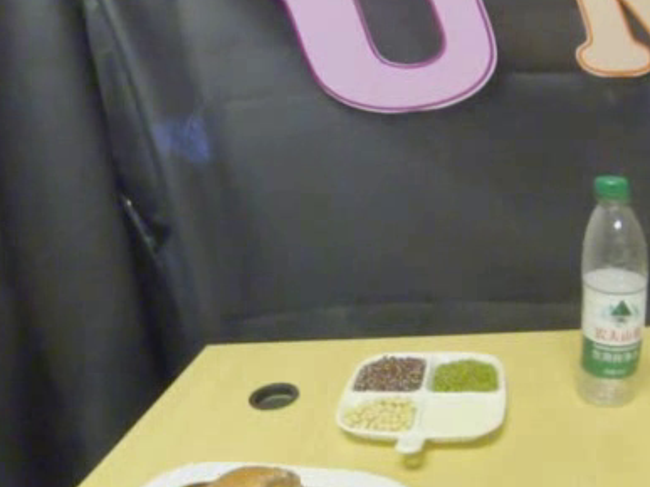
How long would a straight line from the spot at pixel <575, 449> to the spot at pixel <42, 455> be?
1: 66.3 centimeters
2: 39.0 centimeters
1
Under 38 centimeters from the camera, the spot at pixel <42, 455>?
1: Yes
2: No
2
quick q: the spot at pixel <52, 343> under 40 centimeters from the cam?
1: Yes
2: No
2
